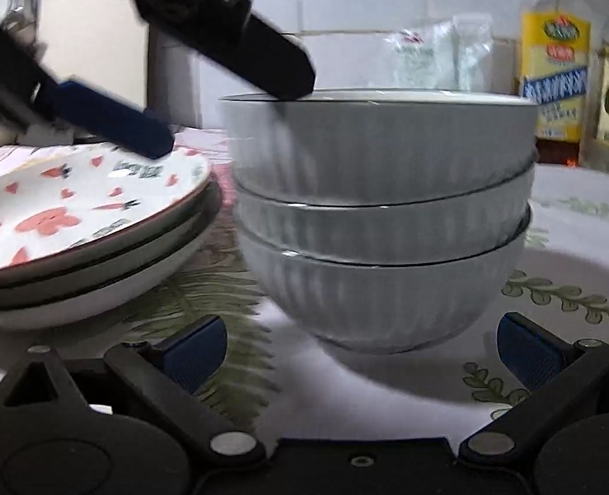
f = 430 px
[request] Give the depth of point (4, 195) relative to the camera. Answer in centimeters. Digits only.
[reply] 26.9
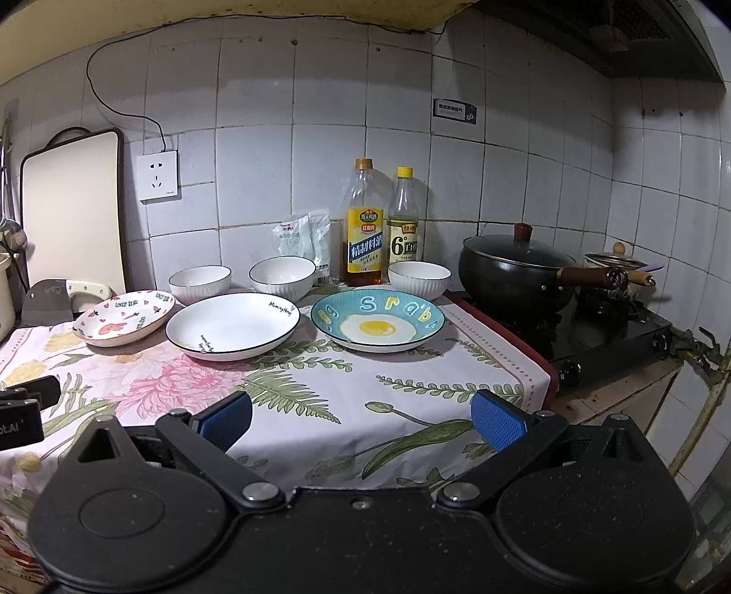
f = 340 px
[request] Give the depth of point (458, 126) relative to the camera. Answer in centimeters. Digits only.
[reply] 67.6
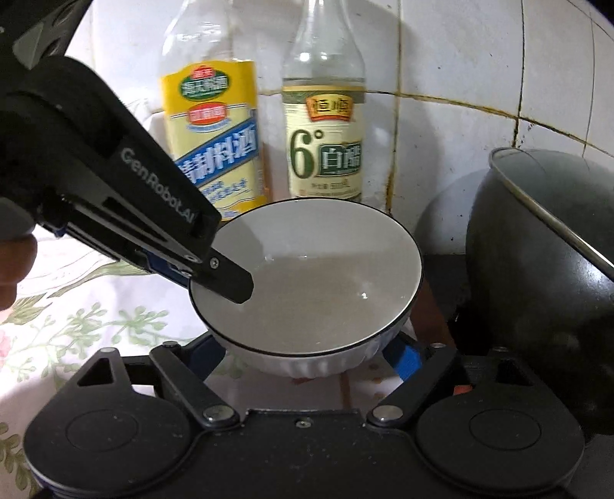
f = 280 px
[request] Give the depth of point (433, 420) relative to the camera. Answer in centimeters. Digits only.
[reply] 5.1
